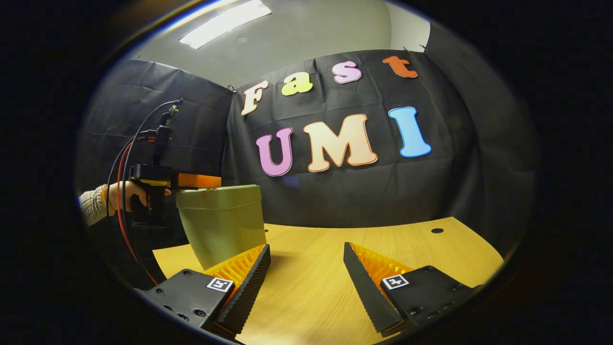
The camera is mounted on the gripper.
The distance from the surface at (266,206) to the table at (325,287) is 0.84 meters.
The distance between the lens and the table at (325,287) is 0.27 meters.
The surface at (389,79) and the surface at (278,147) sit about 0.88 meters from each other.
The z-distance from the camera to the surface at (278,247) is 0.55 meters.
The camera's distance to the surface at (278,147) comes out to 0.97 meters.
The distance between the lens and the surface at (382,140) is 0.67 meters.
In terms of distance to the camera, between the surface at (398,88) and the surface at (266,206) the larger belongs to the surface at (266,206).
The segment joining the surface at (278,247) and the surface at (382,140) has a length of 0.74 meters.
